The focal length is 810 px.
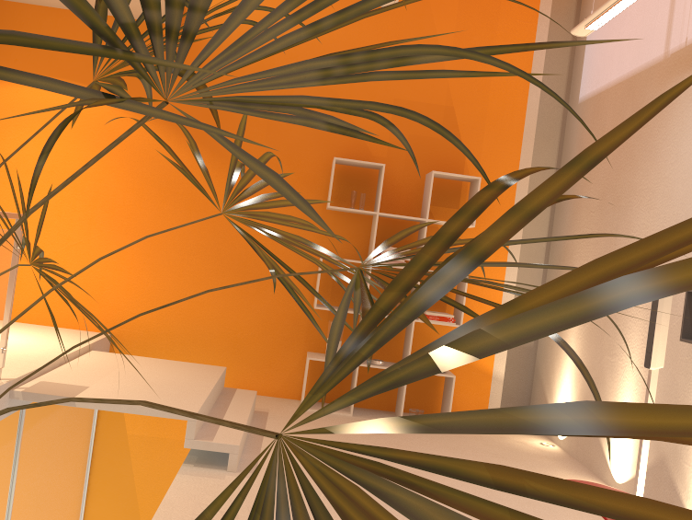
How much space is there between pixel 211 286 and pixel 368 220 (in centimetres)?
142

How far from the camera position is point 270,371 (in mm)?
6796

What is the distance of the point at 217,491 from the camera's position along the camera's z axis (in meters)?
4.14

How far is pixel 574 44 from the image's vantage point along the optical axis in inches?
44.9

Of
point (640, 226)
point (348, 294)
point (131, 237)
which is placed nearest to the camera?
point (348, 294)

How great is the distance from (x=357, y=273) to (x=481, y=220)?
526 cm

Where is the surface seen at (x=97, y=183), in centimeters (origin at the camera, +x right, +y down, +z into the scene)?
(-204, -63, 669)

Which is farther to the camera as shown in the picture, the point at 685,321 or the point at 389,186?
the point at 389,186

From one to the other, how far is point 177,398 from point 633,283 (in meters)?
4.38

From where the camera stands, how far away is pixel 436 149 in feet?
22.4

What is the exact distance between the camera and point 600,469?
5489 mm

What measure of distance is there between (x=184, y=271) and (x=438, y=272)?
6.12m

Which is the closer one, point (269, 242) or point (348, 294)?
point (348, 294)

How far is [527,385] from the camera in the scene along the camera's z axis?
7421mm

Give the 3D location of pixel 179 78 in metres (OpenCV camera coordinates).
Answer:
(-1.38, -1.50, 6.71)

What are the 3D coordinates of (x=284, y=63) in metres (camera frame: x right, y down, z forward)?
(-0.51, -1.63, 6.76)

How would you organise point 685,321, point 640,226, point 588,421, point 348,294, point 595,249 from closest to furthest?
point 588,421
point 348,294
point 685,321
point 640,226
point 595,249

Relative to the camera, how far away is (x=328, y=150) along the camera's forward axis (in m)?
6.79

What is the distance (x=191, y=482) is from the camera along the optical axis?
13.8ft

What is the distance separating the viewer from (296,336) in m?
6.80

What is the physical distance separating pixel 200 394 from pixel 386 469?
4.43m

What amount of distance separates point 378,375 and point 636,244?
10.4 inches

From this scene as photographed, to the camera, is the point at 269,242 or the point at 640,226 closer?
the point at 640,226
